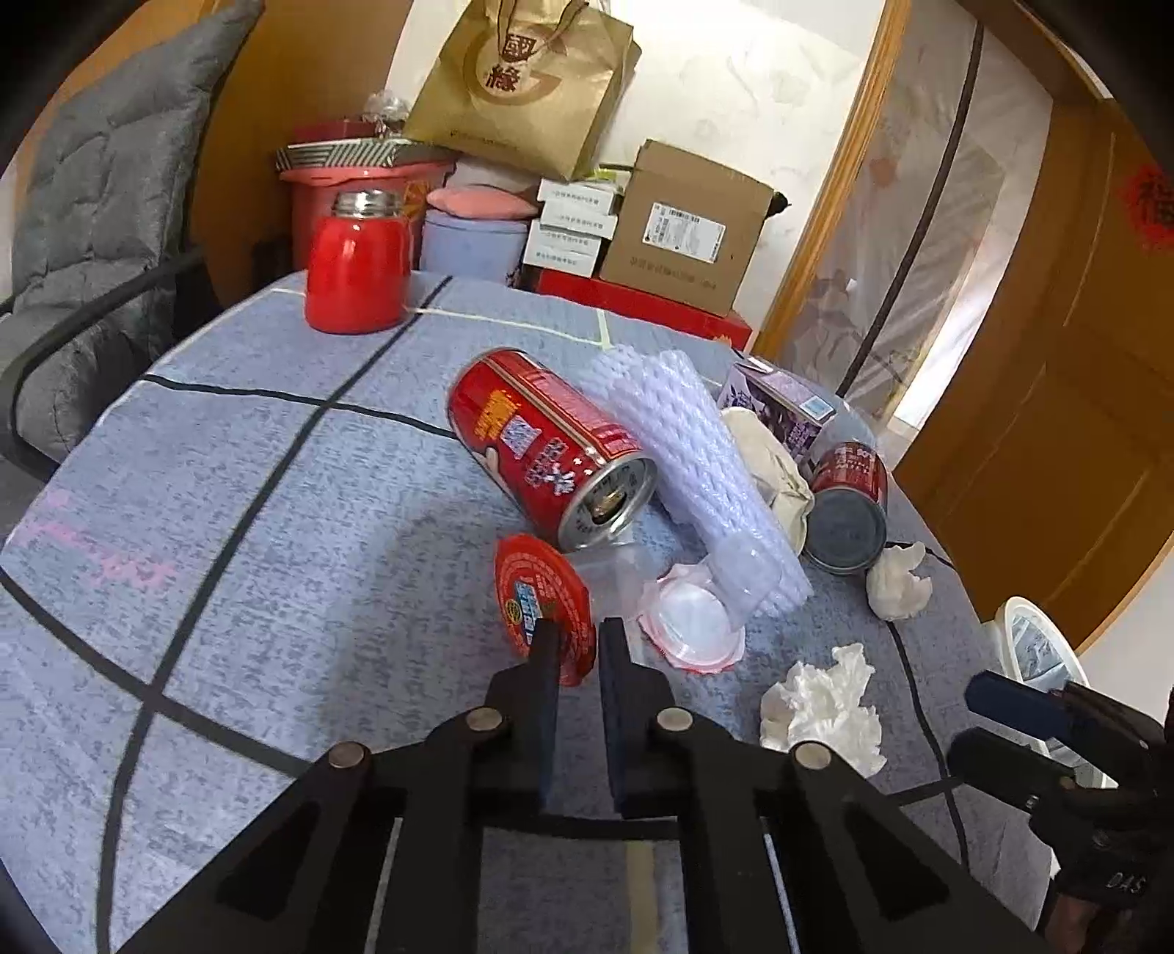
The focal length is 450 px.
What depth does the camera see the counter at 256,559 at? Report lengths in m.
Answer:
0.13m
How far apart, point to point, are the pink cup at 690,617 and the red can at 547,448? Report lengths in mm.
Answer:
85mm
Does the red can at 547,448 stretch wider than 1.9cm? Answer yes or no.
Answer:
yes
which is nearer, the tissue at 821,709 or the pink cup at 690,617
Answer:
the tissue
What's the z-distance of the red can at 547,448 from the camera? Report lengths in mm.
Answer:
158mm
